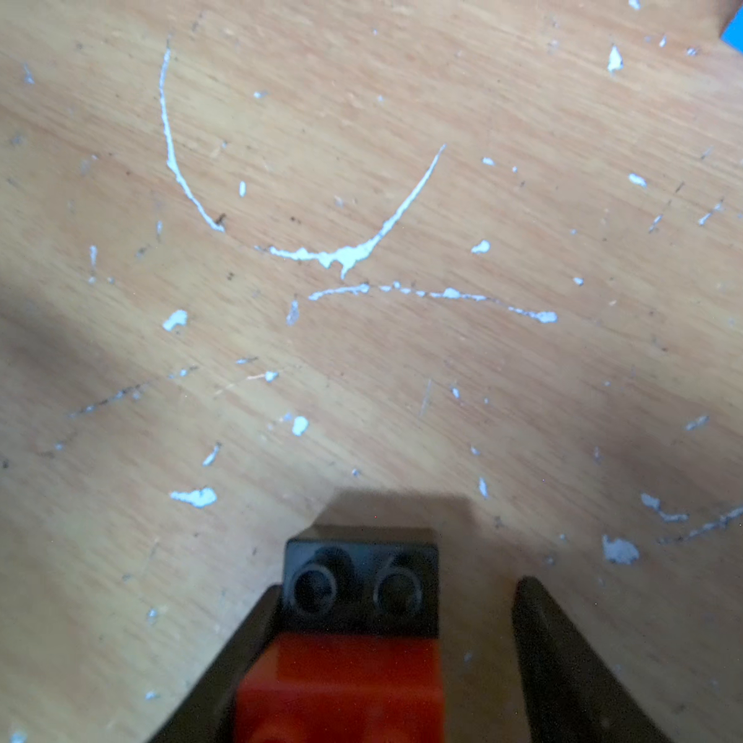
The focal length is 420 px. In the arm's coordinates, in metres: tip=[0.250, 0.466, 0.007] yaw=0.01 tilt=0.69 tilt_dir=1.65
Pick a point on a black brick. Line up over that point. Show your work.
Black brick: pixel (362, 587)
Where the gripper would land: (391, 605)
Gap right in the picture ≈ -0.005 m
Gap up in the picture ≈ 0.007 m
Picture right, in the arm's axes = (cos(yaw), sin(yaw)) = (cos(0.01), sin(0.01)) = (1.000, 0.010)
Picture up, in the arm's axes = (-sin(yaw), cos(yaw)) = (-0.010, 1.000)
Move = gap right × picture right + gap up × picture up = -0.005 × (1.000, 0.010) + 0.007 × (-0.010, 1.000) = (-0.005, 0.007) m
Target = tip + move = (0.250, 0.466) + (-0.005, 0.007) = (0.245, 0.473) m
Length of the move = √((-0.005)² + 0.007²) = 0.009 m
Already lined up (within 0.02 m)? 0.009 < 0.02, so yes
